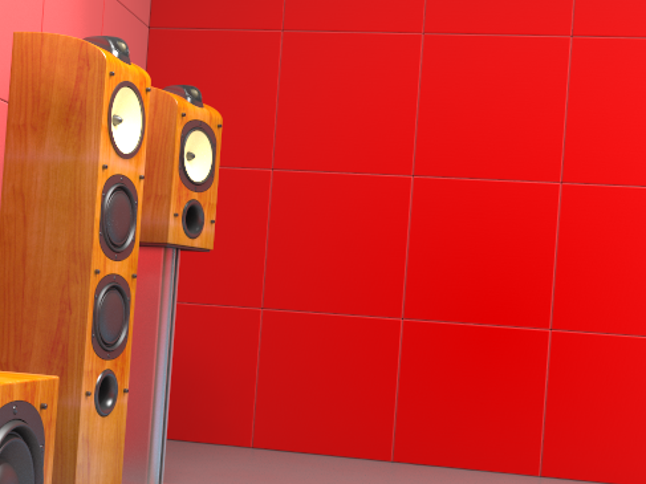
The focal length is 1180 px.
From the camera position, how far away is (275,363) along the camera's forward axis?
418 centimetres

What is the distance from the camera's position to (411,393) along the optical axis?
13.5 feet

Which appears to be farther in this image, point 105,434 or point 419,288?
point 419,288

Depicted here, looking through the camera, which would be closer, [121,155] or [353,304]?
[121,155]

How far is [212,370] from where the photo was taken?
13.8 feet

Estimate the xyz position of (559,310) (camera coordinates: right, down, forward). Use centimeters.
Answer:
(80, 24, 405)

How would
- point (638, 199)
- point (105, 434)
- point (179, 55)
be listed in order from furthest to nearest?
point (179, 55) > point (638, 199) > point (105, 434)

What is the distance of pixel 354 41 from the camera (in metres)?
4.22

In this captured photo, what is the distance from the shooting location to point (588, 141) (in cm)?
408

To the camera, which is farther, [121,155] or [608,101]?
[608,101]

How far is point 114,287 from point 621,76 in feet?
7.41

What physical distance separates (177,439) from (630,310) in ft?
5.37

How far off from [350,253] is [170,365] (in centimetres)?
131

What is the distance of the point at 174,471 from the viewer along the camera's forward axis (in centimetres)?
343

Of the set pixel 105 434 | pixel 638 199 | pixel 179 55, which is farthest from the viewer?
pixel 179 55

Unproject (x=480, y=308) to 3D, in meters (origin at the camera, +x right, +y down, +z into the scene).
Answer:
(0.54, 0.23, 4.09)

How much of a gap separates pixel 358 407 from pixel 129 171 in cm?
186

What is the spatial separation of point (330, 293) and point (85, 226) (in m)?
1.88

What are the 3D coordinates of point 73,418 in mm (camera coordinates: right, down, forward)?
(-505, 358, 2342)

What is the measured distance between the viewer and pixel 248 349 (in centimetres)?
419

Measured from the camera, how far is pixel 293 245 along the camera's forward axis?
4.20 metres

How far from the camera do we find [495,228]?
162 inches

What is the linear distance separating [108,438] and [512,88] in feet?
7.27
